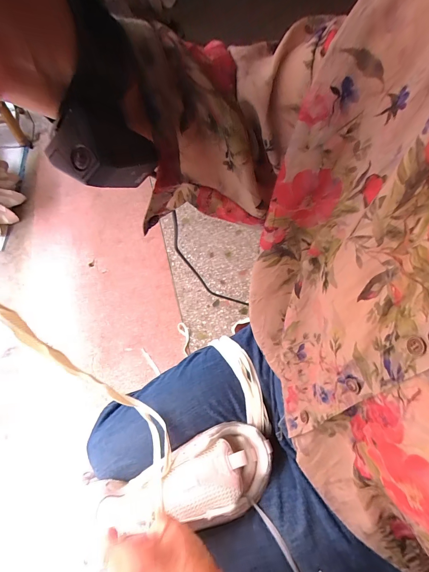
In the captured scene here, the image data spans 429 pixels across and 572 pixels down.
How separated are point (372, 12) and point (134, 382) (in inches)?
35.51

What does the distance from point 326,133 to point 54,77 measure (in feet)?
0.554

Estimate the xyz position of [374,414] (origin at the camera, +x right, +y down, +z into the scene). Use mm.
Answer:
(116, 94, 211)

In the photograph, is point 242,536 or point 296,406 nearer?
point 296,406

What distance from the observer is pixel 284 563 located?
311 mm

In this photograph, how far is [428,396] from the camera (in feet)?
0.545

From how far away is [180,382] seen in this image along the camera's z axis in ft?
1.349

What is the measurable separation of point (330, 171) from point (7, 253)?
132.0cm

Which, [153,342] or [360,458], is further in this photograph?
[153,342]

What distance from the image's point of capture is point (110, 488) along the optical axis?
36.2 cm

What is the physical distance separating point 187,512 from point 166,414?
0.109 metres

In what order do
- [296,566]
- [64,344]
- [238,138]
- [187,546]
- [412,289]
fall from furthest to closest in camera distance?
[64,344]
[296,566]
[187,546]
[238,138]
[412,289]

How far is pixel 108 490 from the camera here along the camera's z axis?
358mm

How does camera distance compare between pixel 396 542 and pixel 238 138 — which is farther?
pixel 396 542

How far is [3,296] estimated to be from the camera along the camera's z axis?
3.549 feet

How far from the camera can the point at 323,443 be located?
28.0 cm

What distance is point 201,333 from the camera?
95.4 centimetres

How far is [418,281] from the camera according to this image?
0.561ft

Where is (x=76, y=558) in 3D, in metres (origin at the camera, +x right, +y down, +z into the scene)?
(-0.330, 0.652, 0.697)

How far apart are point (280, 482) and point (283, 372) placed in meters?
0.176

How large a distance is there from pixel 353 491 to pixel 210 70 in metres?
0.375

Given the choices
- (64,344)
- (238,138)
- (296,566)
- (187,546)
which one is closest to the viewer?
(238,138)

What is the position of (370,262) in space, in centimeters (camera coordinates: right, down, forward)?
(10.3, -1.5, 19.2)
